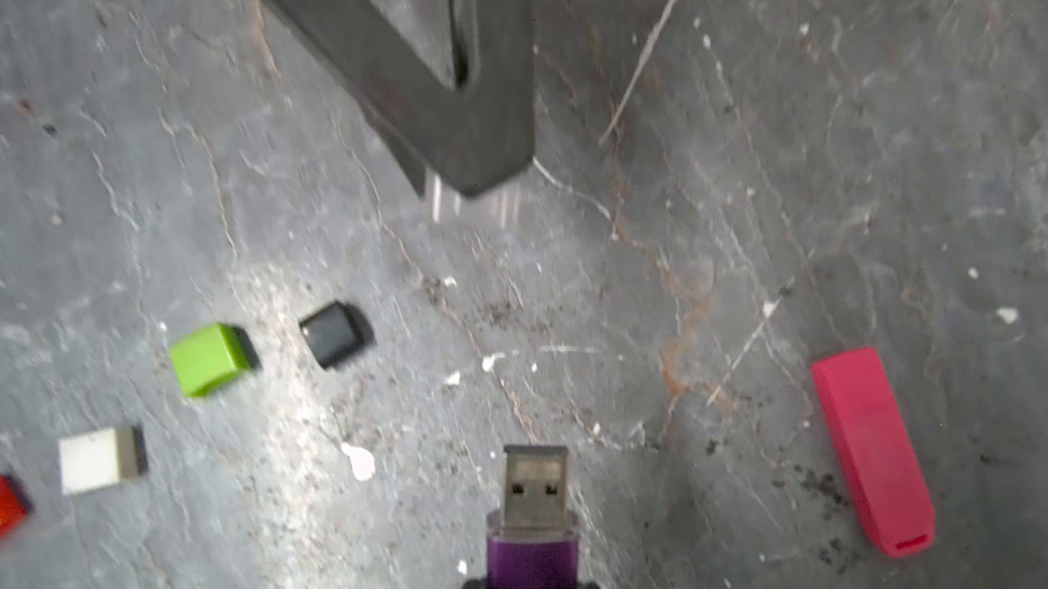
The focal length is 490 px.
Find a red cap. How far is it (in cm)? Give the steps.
Pixel: (888, 491)
Opposite edges: (841, 466), (909, 442)
Span in pixels = √((909 - 841)² + (466 - 442)²) = 72 px
True span ≈ 2.1 cm
Distance from the camera = focal length × true span / span in pixels = 490 × 2.1 / 72 = 14.3 cm
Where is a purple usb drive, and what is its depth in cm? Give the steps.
Pixel: (534, 545)
Opposite edges: (488, 572), (577, 572)
Span in pixels = 577 - 488 = 89 px
True span ≈ 1.6 cm
Distance from the camera = focal length × true span / span in pixels = 490 × 1.6 / 89 = 8.8 cm
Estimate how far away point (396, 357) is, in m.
0.16
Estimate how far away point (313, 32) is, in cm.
6.7
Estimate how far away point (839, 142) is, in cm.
16.6
